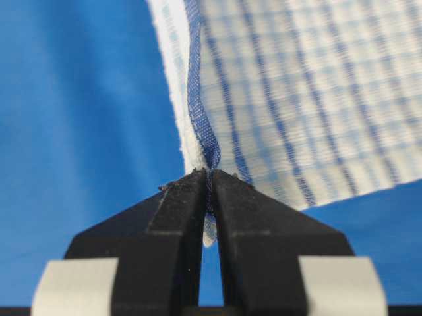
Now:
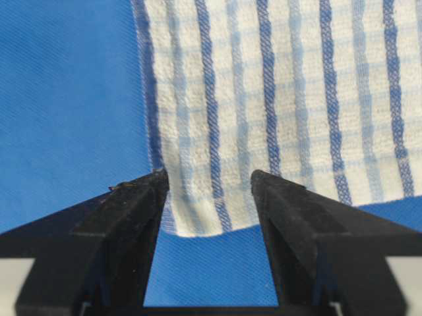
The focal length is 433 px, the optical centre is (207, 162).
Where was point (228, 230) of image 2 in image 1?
hidden
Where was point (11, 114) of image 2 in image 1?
out of view
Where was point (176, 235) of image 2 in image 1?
hidden
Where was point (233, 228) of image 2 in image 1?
hidden
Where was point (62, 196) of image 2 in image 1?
[24, 231]
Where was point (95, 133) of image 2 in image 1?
[49, 180]
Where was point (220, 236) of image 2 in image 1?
hidden
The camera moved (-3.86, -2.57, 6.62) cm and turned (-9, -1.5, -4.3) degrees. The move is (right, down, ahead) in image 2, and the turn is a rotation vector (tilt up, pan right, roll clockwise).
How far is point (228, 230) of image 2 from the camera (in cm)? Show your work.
Match in image 1: hidden, so can't triangulate
Depth ≈ 21.1 cm
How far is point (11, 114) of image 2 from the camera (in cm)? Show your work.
Match in image 1: out of view, so can't triangulate
Depth ≈ 22.1 cm
